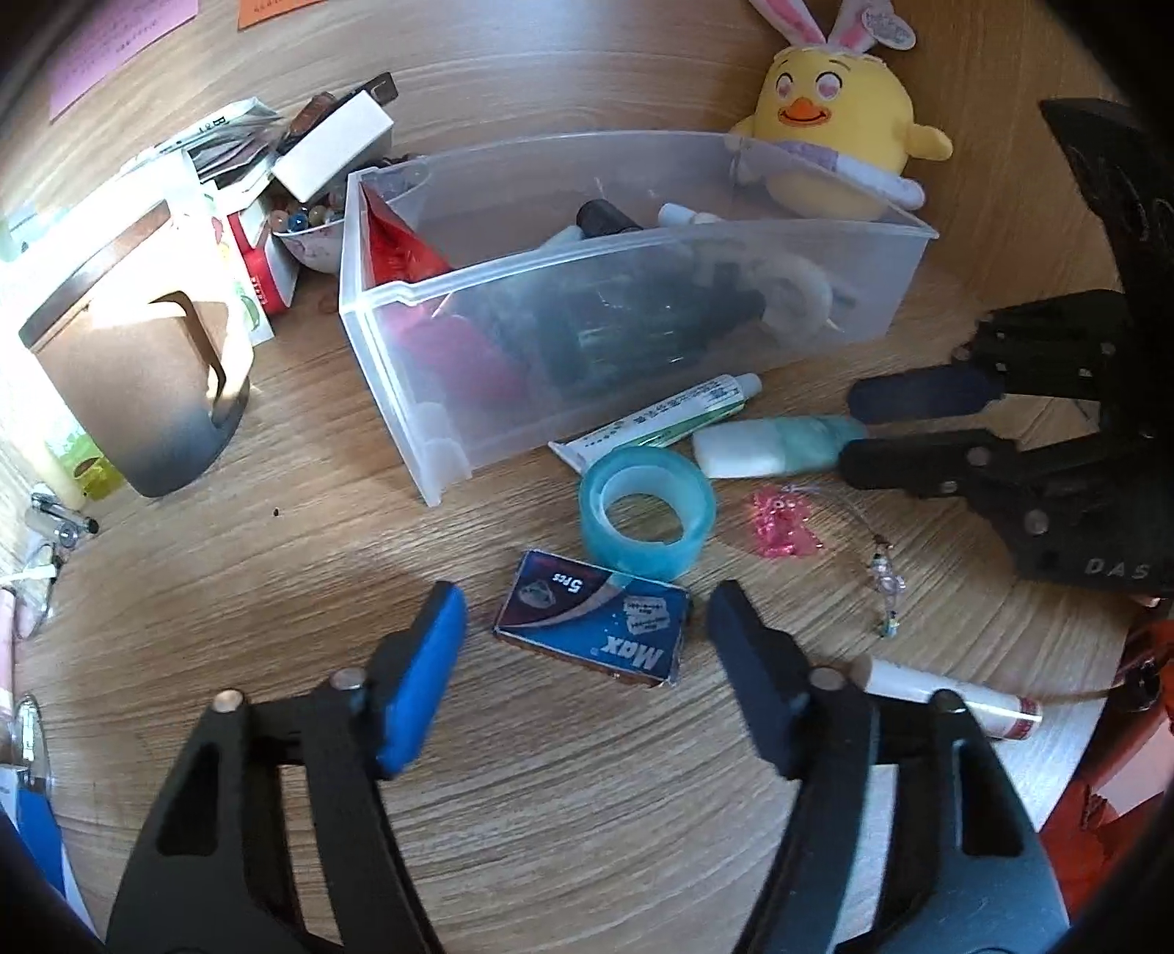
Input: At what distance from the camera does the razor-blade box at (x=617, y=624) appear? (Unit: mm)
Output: ~115 mm.
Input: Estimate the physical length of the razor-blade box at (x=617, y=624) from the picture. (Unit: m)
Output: ~0.049 m.
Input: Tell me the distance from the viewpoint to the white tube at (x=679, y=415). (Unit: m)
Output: ~0.153 m.
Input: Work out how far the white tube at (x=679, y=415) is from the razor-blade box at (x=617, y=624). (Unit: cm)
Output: ~7.4 cm.
